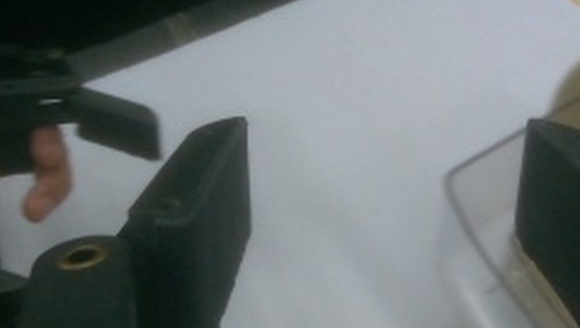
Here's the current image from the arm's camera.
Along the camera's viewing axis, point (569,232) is 8.1 centimeters out.
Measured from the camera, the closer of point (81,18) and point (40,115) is point (40,115).
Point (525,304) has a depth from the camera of 14.1 centimeters.
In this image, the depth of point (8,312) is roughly 17.0 centimeters.
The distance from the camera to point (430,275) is 32.1 centimeters.
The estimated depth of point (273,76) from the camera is 44.0 centimeters.
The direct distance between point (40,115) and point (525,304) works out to 20.1 centimeters.
